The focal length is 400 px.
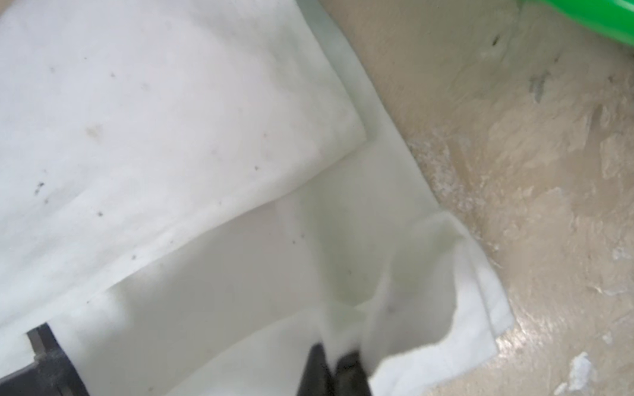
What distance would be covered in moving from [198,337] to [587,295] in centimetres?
17.6

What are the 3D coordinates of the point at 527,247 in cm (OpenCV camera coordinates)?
(9.3, 2.0, 17.6)

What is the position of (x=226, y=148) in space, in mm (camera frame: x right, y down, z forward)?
(-39, -21, 174)

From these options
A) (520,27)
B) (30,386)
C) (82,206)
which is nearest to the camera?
(520,27)

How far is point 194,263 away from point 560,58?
0.605 ft

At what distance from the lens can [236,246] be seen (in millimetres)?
190

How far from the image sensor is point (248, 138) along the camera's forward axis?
0.17m

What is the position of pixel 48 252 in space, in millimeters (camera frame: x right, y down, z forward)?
(-121, 22, 189)

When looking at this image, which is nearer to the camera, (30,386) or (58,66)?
(58,66)

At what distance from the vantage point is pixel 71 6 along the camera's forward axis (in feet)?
0.51

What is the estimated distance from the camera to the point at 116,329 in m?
0.20

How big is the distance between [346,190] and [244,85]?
6.2 cm

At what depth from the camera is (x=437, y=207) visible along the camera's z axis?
6.95 inches

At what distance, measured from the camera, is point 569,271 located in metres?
0.17

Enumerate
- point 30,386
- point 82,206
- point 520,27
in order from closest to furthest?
point 520,27 → point 82,206 → point 30,386

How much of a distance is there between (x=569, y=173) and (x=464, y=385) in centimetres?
9.9

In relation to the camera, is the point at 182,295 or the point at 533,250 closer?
the point at 533,250

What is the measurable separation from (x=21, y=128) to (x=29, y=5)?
0.164 feet

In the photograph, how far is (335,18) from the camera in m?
0.17

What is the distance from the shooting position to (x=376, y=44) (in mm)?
171

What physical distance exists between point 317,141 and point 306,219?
0.116 feet

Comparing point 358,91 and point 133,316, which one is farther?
point 133,316

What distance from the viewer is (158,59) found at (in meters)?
0.16
